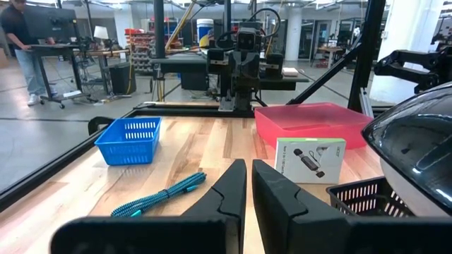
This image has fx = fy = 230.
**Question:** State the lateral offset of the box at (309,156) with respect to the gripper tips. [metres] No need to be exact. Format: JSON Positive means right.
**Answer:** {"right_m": 0.15}

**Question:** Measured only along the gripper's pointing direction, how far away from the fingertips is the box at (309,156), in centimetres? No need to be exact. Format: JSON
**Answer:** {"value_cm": 30}

